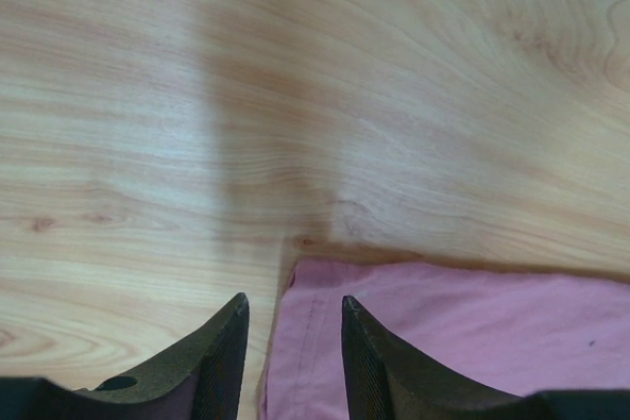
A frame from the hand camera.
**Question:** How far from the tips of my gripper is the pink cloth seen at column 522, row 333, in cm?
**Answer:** 11.9 cm.

